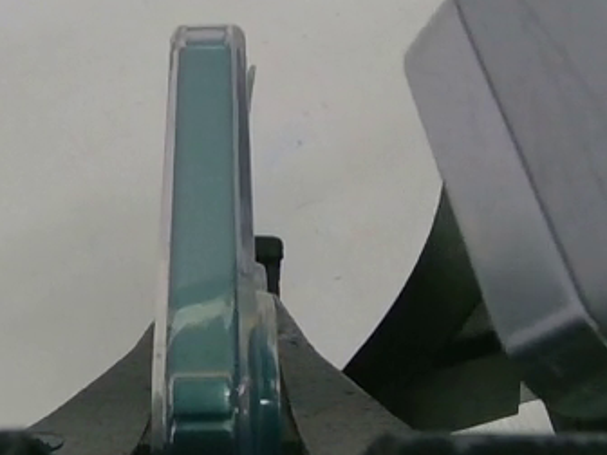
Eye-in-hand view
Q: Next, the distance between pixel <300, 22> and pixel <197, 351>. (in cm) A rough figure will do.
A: About 37 centimeters apart.
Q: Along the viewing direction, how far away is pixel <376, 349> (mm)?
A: Approximately 160 millimeters.
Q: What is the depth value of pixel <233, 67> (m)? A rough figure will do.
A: About 0.11 meters from the camera.
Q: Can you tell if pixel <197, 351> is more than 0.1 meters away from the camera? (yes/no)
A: No
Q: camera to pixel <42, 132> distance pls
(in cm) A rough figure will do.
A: Looks like 38 centimeters.
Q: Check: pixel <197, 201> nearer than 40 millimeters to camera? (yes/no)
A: No
